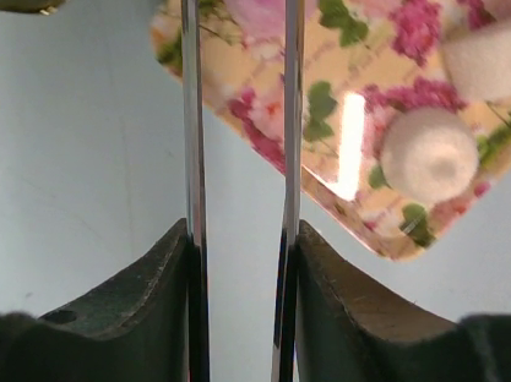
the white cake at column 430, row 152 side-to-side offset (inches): right: 4.1
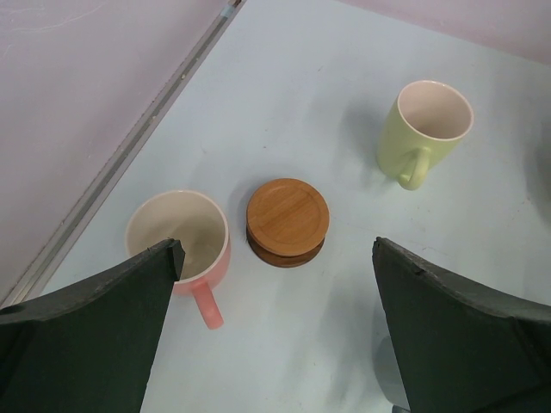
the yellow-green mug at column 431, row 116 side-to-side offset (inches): right: 7.1
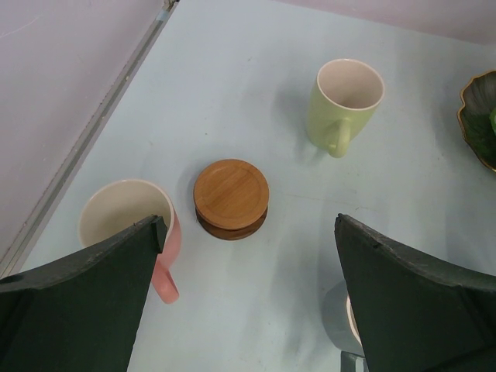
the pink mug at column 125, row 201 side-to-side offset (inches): left: 4.8
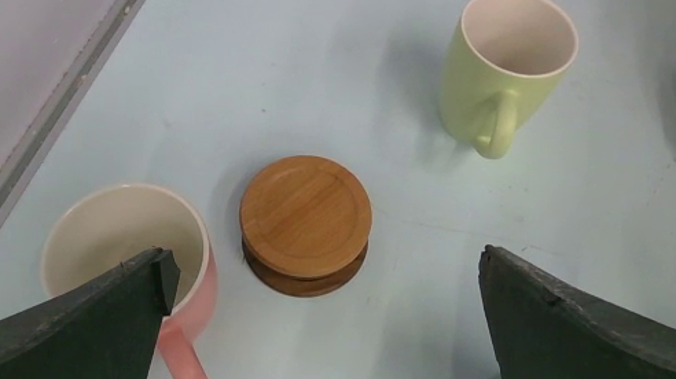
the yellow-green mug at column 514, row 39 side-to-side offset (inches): right: 5.6
